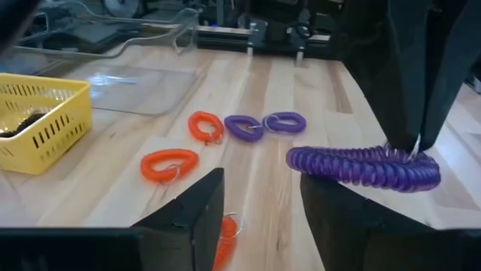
the purple coil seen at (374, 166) is the destination; in depth from the camera, the orange keychain seen at (201, 116) goes closer
To be in the horizontal centre of the wrist-camera image, the purple coil would need to be nudged to the left.
Distance to the camera of the purple coil, compared with the purple keychain seen at (271, 121): closer.
Relative to the orange keychain seen at (201, 116), the purple coil is on the right in the image.
Considering only the image's vertical axis, the way the purple keychain seen at (271, 121) lies from the purple coil is up.
